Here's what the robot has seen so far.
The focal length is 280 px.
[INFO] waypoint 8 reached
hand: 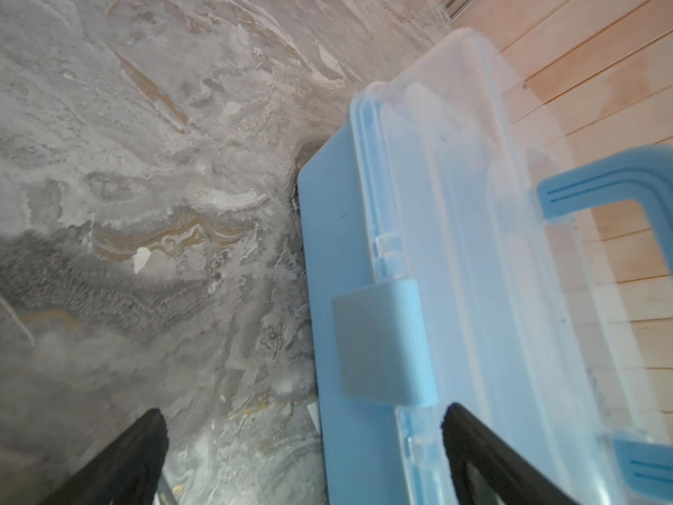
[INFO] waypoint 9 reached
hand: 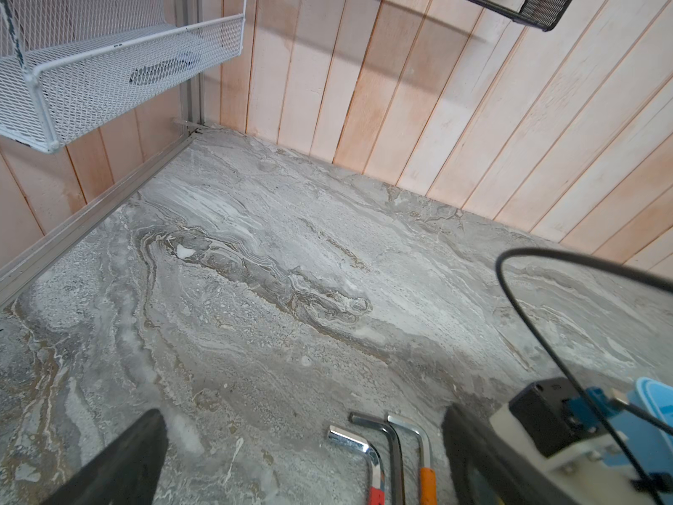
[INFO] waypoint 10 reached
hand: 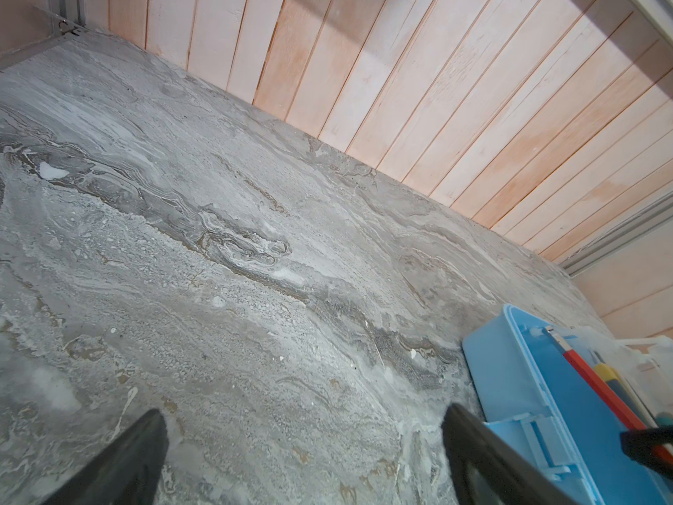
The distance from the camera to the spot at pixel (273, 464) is 19 cm.
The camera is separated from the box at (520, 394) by 29 cm.
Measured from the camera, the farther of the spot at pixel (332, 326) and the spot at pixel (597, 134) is the spot at pixel (597, 134).
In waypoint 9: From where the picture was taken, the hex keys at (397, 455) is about 24 cm away.
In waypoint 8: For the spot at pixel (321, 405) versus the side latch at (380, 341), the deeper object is the spot at pixel (321, 405).
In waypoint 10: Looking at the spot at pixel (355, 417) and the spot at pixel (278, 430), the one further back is the spot at pixel (355, 417).
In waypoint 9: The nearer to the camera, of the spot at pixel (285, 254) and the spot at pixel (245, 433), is the spot at pixel (245, 433).
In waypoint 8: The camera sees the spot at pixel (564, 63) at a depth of 56 cm.
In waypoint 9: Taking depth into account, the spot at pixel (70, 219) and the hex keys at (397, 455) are 47 cm apart.
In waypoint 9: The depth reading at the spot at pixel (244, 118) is 56 cm.
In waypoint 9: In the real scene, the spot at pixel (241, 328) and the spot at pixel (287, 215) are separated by 19 cm, point to point.
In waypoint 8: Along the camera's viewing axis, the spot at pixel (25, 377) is 10 cm out.
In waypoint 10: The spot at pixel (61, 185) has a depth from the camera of 22 cm.
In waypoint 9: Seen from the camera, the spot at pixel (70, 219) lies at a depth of 34 cm.
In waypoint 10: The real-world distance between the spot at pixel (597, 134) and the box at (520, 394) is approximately 58 cm.
